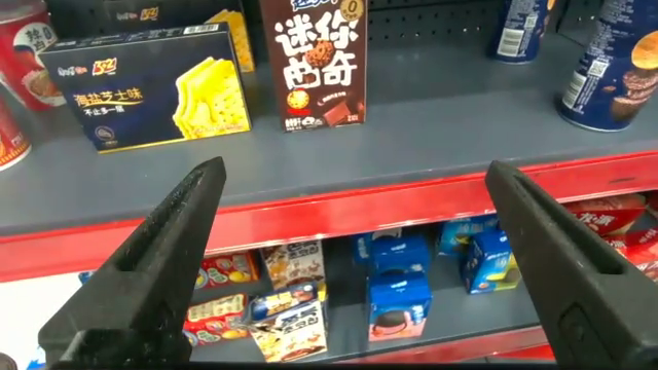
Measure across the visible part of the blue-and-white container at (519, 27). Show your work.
Physical span ≈ 5.9 cm
Opposite edges: (498, 21), (542, 35)
Span in pixels = √((542 - 498)² + (35 - 21)²) = 46 px
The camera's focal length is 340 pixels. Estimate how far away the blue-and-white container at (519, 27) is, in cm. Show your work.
Distance from the camera = focal length · physical span / span in pixels = 340 · 5.9 / 46 = 43.6 cm
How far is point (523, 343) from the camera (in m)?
0.631
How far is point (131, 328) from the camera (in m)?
0.065
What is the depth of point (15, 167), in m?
0.333
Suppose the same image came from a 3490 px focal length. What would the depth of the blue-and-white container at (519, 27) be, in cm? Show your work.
Distance from the camera = focal length · physical span / span in pixels = 3490 · 5.9 / 46 = 447.6 cm
